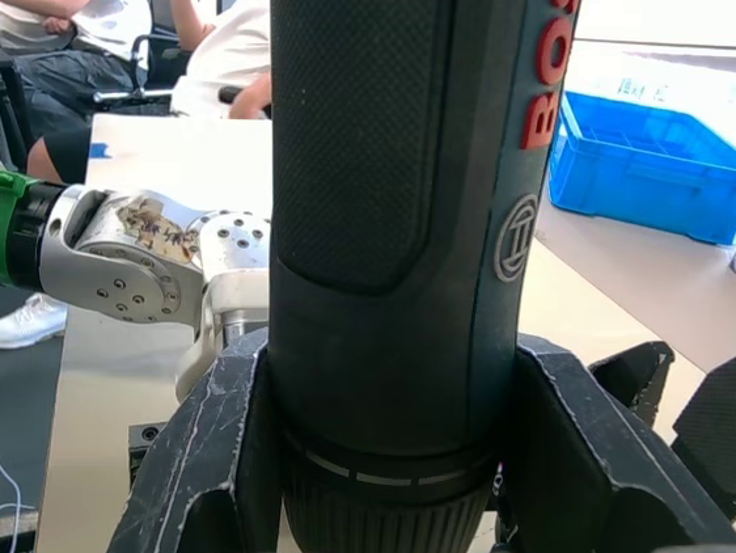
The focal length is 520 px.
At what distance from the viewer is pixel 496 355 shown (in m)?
0.069

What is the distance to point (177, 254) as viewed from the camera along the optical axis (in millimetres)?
246

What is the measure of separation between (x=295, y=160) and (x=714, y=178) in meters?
0.625

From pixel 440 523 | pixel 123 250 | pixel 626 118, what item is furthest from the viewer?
pixel 626 118

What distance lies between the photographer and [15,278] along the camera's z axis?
0.250 metres

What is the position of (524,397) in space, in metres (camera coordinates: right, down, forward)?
(0.023, 0.018, 0.075)

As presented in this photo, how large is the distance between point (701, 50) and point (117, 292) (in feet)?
3.269

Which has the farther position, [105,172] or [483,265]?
[105,172]

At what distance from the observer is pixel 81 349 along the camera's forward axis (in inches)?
11.13

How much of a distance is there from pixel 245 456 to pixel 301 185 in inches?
1.29

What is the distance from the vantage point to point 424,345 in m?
0.064

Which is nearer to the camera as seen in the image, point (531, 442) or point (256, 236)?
point (531, 442)

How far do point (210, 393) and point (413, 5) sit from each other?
0.174 feet

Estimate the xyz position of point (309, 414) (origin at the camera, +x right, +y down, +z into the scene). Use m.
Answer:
(-0.008, 0.020, 0.073)

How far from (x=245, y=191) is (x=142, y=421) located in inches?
11.21

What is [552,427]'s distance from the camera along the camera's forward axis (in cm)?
6.7

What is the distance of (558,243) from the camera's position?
0.519 meters

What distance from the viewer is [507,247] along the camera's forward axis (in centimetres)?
6.2

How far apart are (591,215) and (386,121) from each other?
59.2 cm

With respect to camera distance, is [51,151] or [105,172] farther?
[51,151]

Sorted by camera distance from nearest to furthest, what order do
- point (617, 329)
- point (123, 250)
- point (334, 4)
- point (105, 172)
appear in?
point (334, 4)
point (123, 250)
point (617, 329)
point (105, 172)

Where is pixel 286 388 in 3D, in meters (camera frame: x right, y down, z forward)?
(-0.012, 0.016, 0.074)

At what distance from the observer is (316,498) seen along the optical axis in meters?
0.077
